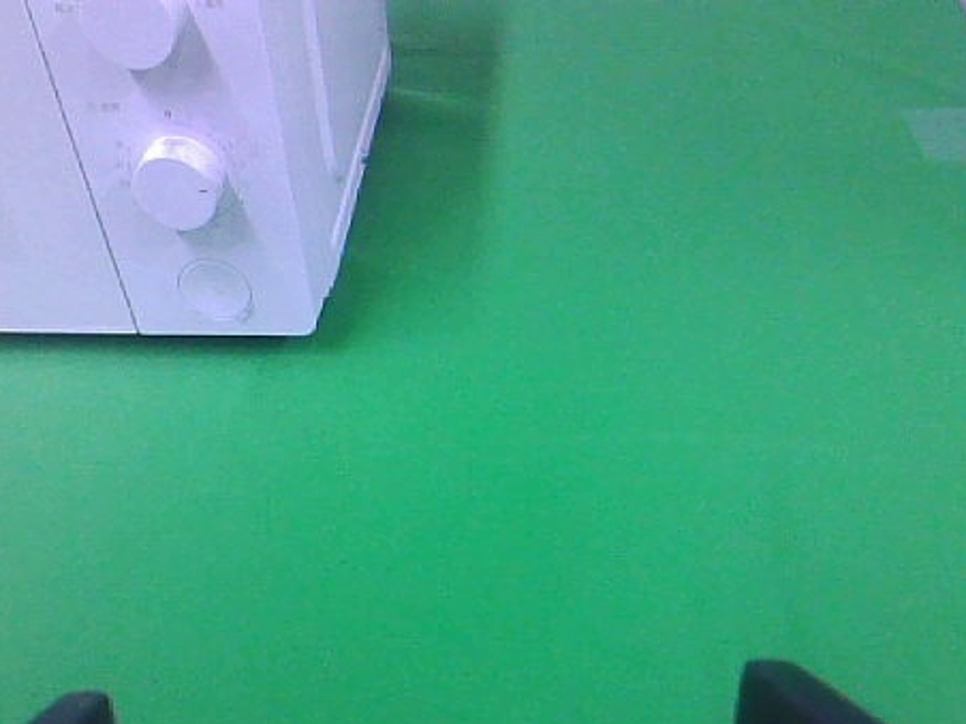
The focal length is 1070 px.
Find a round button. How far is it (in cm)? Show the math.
Pixel: (131, 37)
Edge pixels: (86, 35), (178, 35)
Span in the image = 178 − 86 = 92 px
Real span ≈ 3.6 cm
Depth = focal length × real span / span in the image = 1070 × 3.6 / 92 = 41.9 cm
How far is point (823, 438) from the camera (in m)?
0.486
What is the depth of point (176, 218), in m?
0.463
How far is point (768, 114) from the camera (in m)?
0.681
